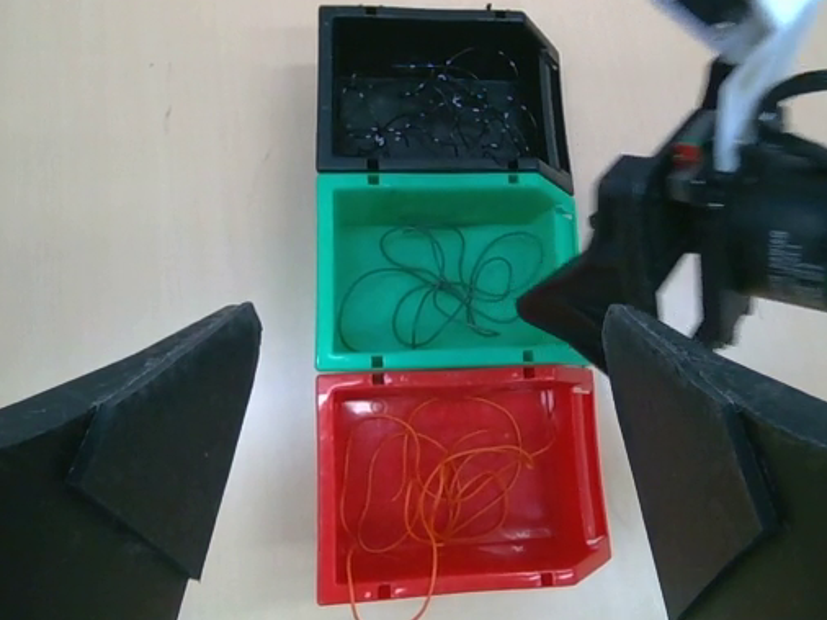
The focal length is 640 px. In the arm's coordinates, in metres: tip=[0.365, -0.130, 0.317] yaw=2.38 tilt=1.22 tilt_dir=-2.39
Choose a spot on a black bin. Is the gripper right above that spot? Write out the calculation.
Black bin: at (424, 89)
Going straight down, the gripper lands at: (384, 414)
Error right in the image: about 0.023 m
Error up in the image: about 0.244 m
Image right, in the arm's axes = (cos(yaw), sin(yaw)) = (cos(2.38), sin(2.38)) = (-0.724, 0.690)
Image up, in the arm's axes = (-sin(yaw), cos(yaw)) = (-0.690, -0.724)
Move = error right * image right + error up * image up = 0.023 * (-0.724, 0.690) + 0.244 * (-0.690, -0.724) = (-0.185, -0.161) m
New position = tip + move = (0.365, -0.130) + (-0.185, -0.161) = (0.180, -0.291) m
Distance to move = sqrt((-0.185)^2 + (-0.161)^2) = 0.245 m
Lined up (within 0.02 m)? 0.245 >= 0.02, so no
